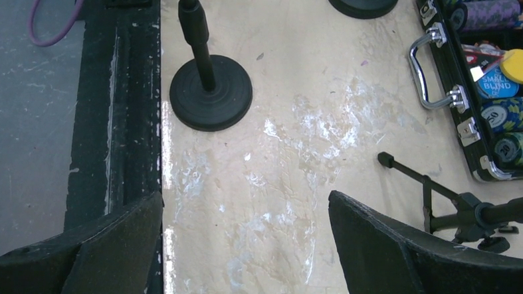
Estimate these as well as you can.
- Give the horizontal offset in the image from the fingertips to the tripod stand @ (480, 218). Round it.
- 20cm to the right
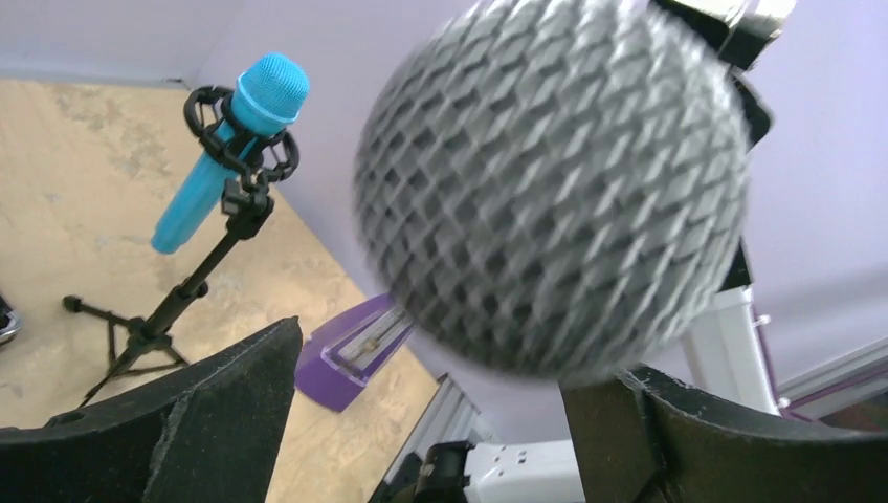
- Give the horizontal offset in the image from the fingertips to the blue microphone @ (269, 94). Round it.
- 13cm to the left
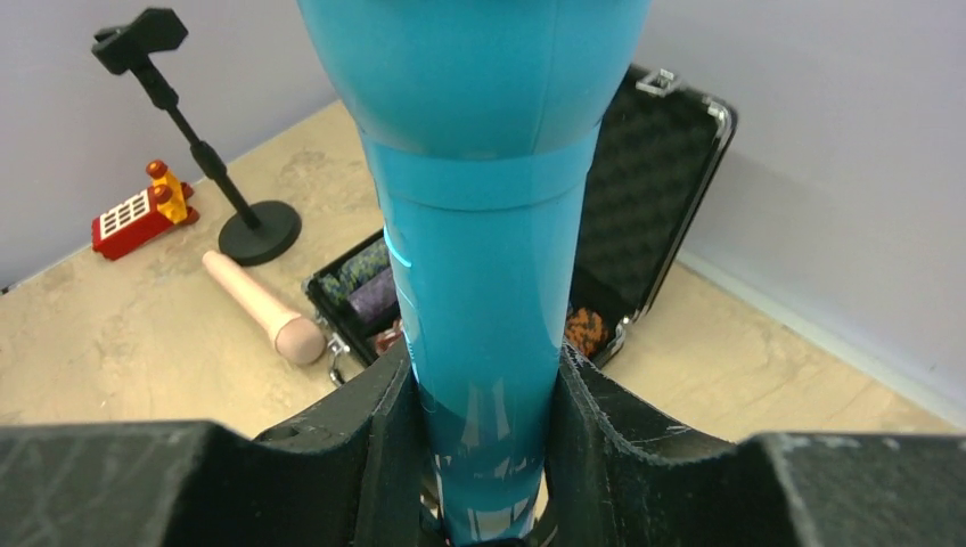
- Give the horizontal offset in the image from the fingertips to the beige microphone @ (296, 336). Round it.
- 20cm to the left
